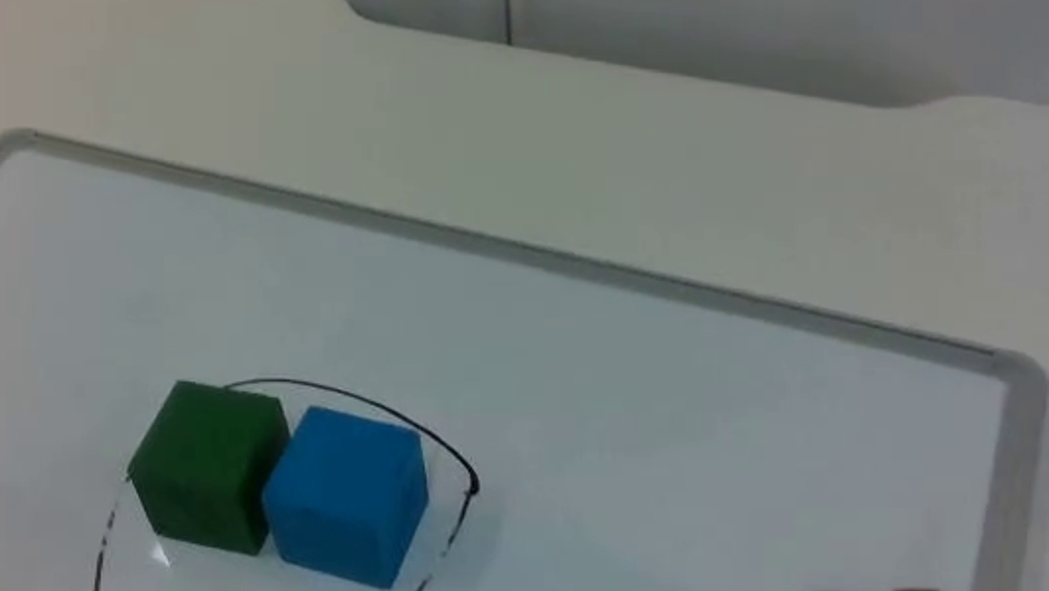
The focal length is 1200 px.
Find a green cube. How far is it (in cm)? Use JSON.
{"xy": [208, 465], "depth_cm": 48.2}
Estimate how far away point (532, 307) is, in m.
0.600
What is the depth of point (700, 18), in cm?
73.3
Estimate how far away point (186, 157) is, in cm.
71.7
